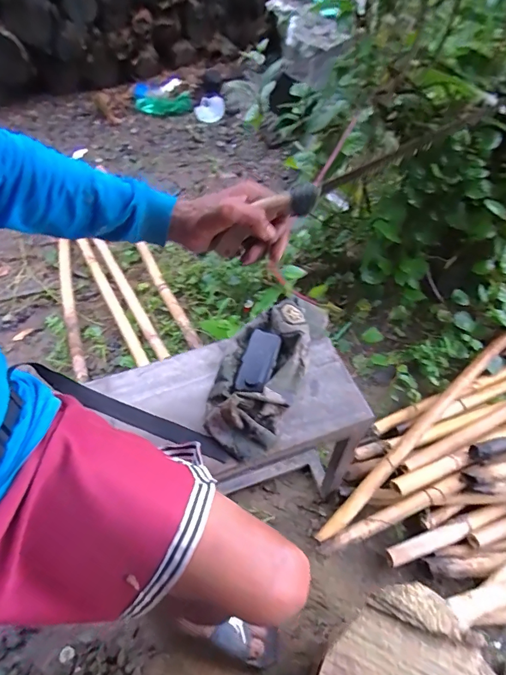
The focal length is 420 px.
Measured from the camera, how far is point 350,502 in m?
0.843

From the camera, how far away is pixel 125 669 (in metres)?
0.773

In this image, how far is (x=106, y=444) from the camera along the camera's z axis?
1.585ft

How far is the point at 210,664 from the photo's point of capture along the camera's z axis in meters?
0.777

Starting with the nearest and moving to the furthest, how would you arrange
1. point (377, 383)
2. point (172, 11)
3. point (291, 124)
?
point (291, 124)
point (377, 383)
point (172, 11)

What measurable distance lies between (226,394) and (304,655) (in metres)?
0.551

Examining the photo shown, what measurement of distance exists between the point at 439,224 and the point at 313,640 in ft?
2.830

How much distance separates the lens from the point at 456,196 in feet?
2.843

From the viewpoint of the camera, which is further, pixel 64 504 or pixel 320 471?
pixel 320 471

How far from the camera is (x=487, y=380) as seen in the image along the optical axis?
1019 mm

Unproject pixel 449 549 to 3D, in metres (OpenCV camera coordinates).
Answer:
(0.393, 0.423, 0.849)

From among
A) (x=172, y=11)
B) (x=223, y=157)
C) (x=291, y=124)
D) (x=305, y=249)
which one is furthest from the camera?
(x=172, y=11)

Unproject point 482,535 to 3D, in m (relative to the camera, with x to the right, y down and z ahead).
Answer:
(0.462, 0.400, 0.857)

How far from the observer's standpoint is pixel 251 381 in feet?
1.935

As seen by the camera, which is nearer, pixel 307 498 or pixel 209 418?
pixel 209 418

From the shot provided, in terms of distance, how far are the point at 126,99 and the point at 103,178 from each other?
6.116ft

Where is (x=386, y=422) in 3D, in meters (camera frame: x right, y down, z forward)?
(0.309, 0.197, 0.980)

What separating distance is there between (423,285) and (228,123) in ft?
4.239

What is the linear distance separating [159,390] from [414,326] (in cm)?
83.1

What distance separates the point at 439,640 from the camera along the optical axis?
44.6 cm

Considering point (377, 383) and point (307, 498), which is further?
point (377, 383)

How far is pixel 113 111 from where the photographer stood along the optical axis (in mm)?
1973

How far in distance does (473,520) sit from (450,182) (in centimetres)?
68.9
